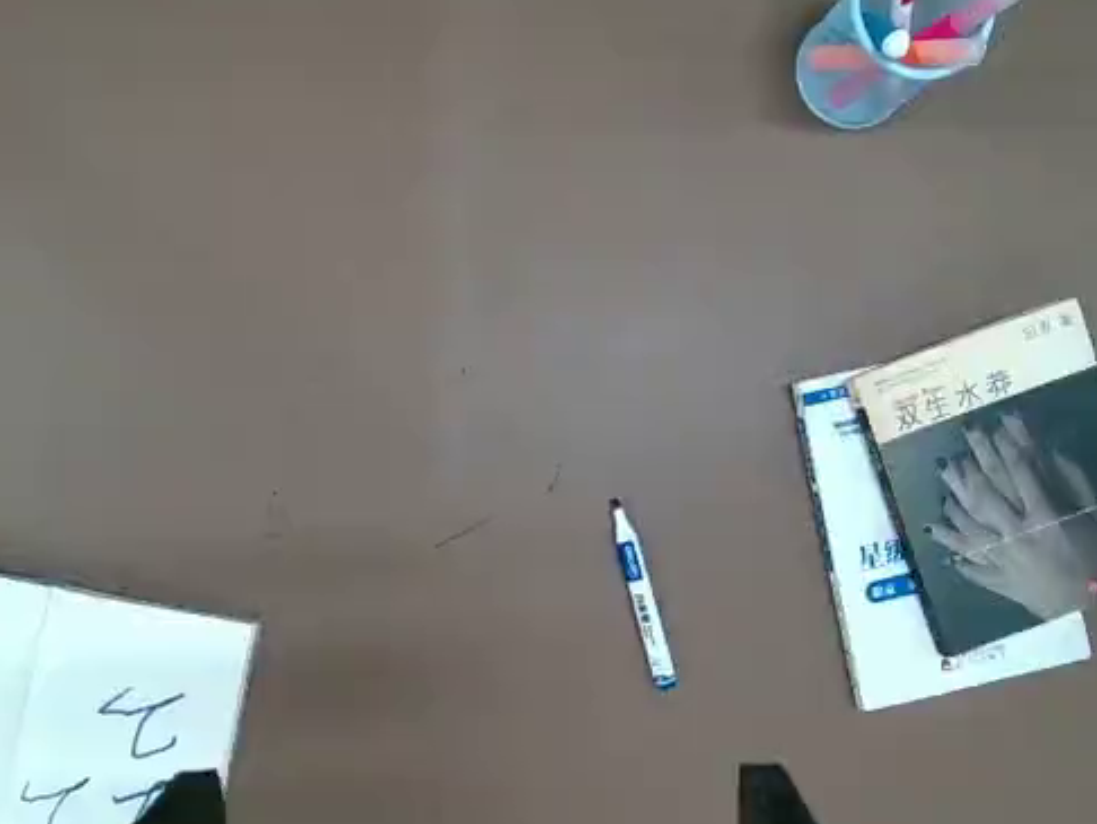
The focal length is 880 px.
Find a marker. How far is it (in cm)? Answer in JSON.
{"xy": [628, 545], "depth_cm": 60.6}
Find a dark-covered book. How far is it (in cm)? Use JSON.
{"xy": [994, 427], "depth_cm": 59.7}
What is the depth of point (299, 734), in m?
0.606
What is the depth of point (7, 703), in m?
0.585
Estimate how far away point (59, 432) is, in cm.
59.2
